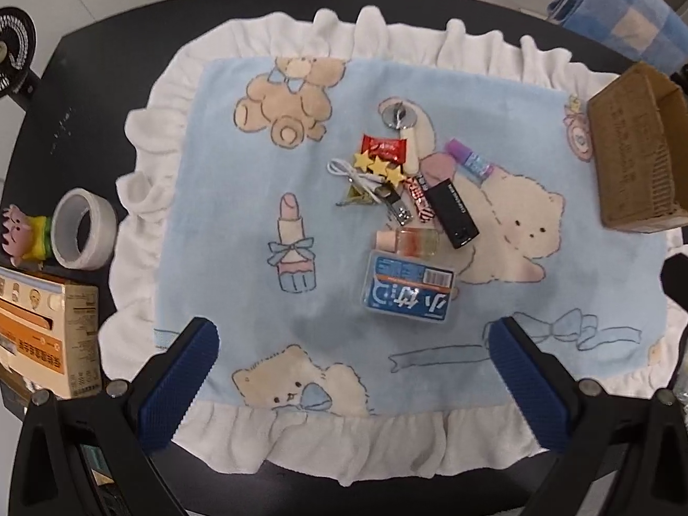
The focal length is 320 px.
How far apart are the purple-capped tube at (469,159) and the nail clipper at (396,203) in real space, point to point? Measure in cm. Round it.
Close to 10 centimeters.

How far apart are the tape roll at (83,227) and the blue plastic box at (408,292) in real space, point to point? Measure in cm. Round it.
Close to 42 centimeters.

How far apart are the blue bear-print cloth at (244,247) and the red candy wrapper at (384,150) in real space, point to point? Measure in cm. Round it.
Close to 18 centimeters.

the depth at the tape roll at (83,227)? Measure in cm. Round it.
It's roughly 31 centimeters from the lens.

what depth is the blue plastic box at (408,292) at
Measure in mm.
Around 284 millimeters.

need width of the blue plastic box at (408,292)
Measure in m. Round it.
About 0.05 meters, judging by the image.

